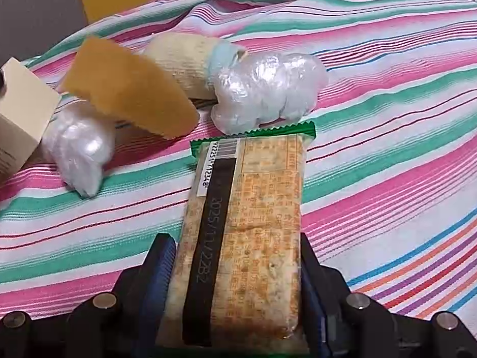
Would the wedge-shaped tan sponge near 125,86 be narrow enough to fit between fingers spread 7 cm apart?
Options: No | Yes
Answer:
Yes
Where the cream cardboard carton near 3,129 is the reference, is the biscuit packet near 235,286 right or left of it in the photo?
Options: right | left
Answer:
right
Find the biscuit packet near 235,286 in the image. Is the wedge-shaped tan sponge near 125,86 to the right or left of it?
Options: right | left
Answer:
left
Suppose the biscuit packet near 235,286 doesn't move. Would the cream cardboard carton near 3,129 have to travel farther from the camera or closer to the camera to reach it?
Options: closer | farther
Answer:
closer
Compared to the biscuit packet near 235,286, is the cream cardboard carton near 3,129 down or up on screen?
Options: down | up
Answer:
up
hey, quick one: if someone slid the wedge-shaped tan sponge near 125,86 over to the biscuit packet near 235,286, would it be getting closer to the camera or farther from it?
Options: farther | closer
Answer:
closer
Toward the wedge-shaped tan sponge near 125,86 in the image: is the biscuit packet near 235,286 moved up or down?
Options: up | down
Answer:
up
